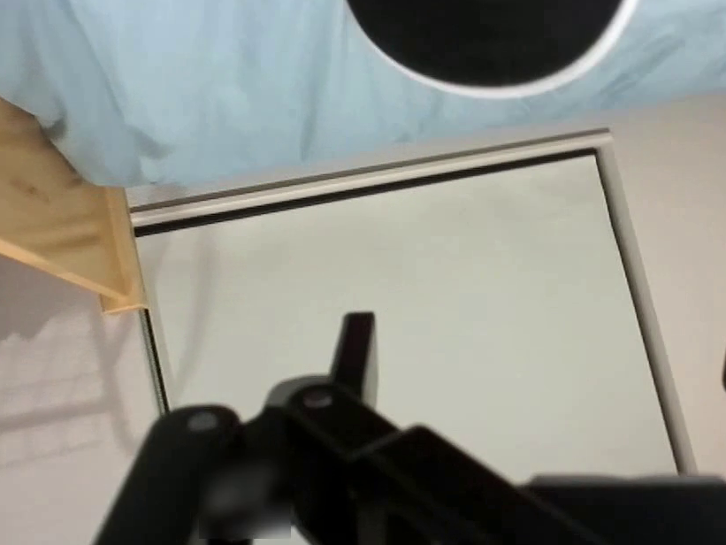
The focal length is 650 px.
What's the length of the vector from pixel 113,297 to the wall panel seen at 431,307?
0.77 meters
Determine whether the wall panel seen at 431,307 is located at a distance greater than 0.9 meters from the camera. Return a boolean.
True
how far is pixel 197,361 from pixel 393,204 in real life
0.60 meters
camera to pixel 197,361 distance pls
1.55 meters
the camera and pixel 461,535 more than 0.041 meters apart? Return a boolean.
True
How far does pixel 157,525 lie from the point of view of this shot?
0.09 meters
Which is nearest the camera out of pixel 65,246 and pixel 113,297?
Pixel 65,246
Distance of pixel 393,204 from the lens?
1.66 meters
